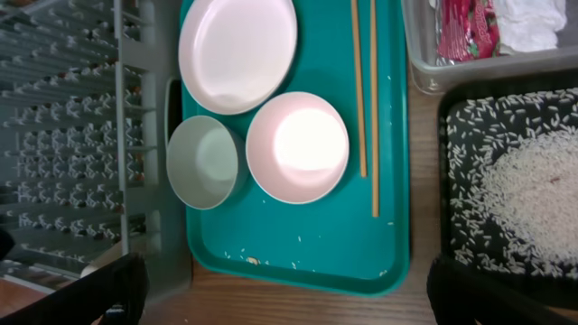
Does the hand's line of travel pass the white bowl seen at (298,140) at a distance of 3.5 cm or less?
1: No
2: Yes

1

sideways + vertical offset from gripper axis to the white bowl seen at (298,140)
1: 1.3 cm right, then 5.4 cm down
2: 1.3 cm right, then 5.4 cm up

1

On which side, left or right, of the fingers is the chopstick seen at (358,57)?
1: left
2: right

2

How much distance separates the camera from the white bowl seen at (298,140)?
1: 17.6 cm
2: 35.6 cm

2

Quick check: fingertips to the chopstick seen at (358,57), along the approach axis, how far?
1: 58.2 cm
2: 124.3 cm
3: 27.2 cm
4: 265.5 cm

3

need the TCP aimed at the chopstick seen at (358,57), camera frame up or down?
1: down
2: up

2

